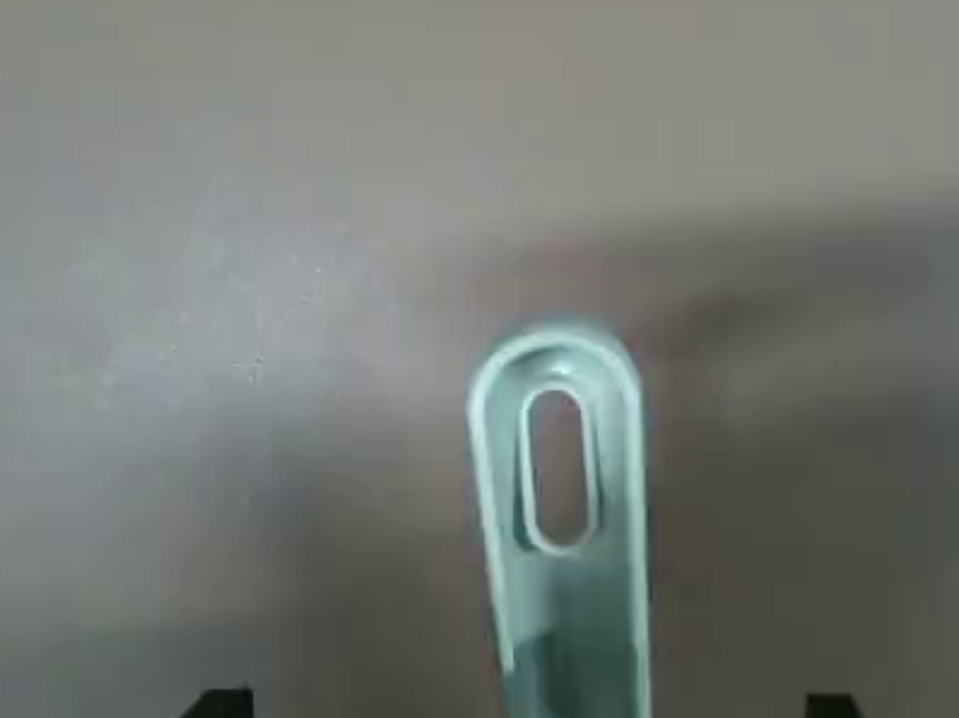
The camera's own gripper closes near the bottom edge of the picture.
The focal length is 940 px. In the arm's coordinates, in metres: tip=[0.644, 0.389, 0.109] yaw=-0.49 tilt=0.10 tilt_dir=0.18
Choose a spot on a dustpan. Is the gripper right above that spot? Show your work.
Dustpan: pixel (574, 608)
Spot straight below the gripper: (534, 638)
Gap right in the picture ≈ 0.008 m
Gap up in the picture ≈ 0.006 m
Picture right, in the arm's axes = (cos(yaw), sin(yaw)) = (cos(-0.49), sin(-0.49)) = (0.882, -0.471)
Picture up, in the arm's axes = (-sin(yaw), cos(yaw)) = (0.471, 0.882)
Move = gap right × picture right + gap up × picture up = 0.008 × (0.882, -0.471) + 0.006 × (0.471, 0.882) = (0.010, 0.002) m
Goal = tip + move = (0.644, 0.389) + (0.010, 0.002) = (0.654, 0.391) m
Distance to move = √(0.010² + 0.002²) = 0.010 m
Lined up (within 0.02 m)? 0.010 < 0.02, so yes
